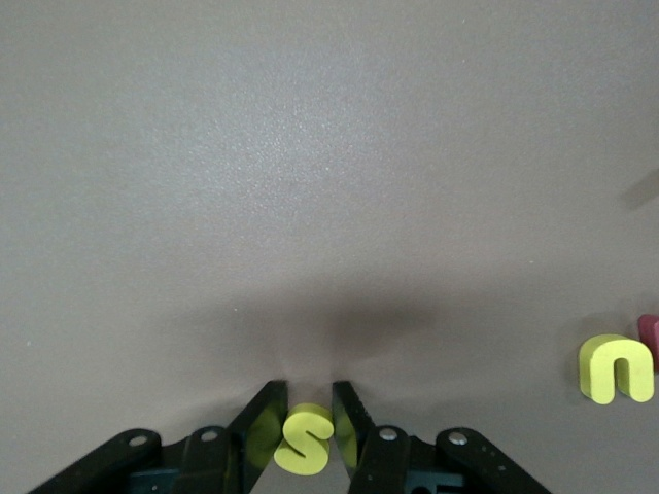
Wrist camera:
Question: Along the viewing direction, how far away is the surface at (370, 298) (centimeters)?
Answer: The camera is 15.2 centimeters from the surface at (370, 298).

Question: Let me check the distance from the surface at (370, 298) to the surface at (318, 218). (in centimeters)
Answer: approx 3.6 centimeters

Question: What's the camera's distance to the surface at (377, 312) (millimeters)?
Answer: Approximately 152 millimeters.

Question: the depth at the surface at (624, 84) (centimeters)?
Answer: About 14.8 centimeters from the camera.

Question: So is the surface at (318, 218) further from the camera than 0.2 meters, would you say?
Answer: No.

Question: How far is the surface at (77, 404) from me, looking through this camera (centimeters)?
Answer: Its depth is about 15.3 centimeters.

